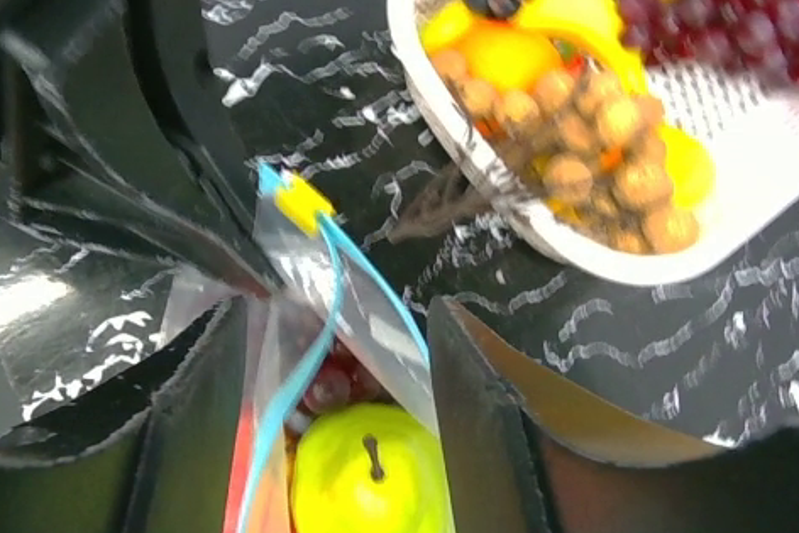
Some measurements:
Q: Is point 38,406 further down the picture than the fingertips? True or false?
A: True.
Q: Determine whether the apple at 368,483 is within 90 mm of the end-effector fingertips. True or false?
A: False.
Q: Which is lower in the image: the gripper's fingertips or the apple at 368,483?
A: The apple at 368,483.
